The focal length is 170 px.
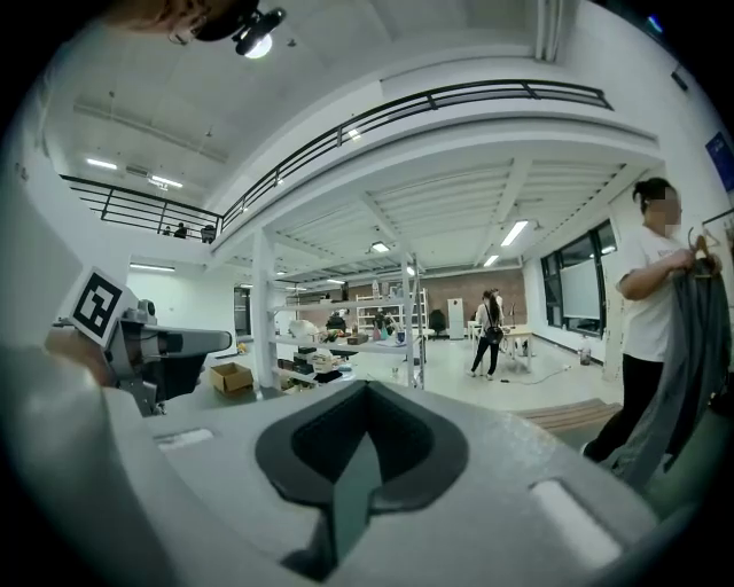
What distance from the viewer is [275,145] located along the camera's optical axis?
2.72 m

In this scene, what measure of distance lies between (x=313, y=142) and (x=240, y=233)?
77.02 inches

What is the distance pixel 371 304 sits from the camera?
150.8 cm

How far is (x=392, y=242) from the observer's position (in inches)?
148.68

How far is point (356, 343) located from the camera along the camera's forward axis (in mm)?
1598

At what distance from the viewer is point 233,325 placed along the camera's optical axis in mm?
4631

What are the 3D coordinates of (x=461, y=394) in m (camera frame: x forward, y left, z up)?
(2.178, -1.387, -1.505)

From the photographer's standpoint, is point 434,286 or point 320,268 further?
point 434,286

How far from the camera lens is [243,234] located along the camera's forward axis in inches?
98.45

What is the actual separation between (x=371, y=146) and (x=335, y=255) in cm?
316.9

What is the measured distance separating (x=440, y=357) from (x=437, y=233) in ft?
9.83

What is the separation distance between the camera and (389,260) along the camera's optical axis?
5.839 ft

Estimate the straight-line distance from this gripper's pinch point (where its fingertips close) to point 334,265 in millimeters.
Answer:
1681

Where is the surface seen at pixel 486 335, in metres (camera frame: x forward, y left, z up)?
(2.443, -1.916, -0.673)

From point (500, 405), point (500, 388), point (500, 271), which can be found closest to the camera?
point (500, 405)

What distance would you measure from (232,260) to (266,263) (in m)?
2.60

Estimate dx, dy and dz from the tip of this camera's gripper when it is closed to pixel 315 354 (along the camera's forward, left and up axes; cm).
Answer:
(227.6, 75.0, -83.6)

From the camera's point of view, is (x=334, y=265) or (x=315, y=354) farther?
(x=315, y=354)

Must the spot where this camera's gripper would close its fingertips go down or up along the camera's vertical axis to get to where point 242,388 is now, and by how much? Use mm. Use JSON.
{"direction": "down", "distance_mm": 1192}

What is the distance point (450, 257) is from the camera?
5.15m

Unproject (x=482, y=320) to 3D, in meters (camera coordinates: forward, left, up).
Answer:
(2.537, -1.876, -0.440)

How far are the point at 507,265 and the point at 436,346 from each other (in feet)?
11.82

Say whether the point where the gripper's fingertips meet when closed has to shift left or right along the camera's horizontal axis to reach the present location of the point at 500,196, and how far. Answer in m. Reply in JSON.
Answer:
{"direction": "right", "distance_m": 1.987}

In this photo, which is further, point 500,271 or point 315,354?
point 500,271

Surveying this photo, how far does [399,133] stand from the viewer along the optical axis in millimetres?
1235

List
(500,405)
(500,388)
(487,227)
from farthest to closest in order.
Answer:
(487,227) > (500,388) > (500,405)

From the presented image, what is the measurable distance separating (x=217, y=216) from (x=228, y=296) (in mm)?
2436
